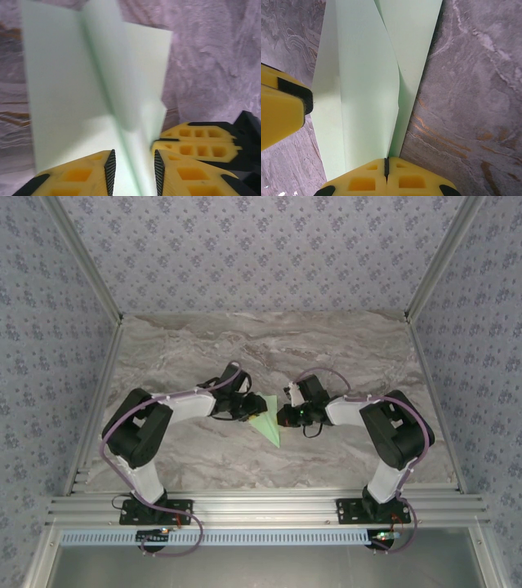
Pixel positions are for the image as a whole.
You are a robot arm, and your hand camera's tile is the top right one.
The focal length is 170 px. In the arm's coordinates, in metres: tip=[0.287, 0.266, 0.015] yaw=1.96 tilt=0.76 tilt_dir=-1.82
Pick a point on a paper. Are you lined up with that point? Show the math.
Paper: at (367, 73)
Where the gripper would land, going straight down: (391, 164)
Error right in the image ≈ -0.013 m
Error up in the image ≈ 0.054 m
Image right, in the arm's axes = (cos(yaw), sin(yaw)) = (cos(1.96), sin(1.96)) = (-0.379, 0.925)
Image up, in the arm's axes = (-sin(yaw), cos(yaw)) = (-0.925, -0.379)
Move = error right × image right + error up × image up = -0.013 × (-0.379, 0.925) + 0.054 × (-0.925, -0.379) = (-0.045, -0.032) m
Target = tip + move = (0.287, 0.266) + (-0.045, -0.032) = (0.242, 0.234) m
Length of the move = √((-0.045)² + (-0.032)²) = 0.055 m
Lined up (within 0.02 m)? 0.055 ≥ 0.02, so no
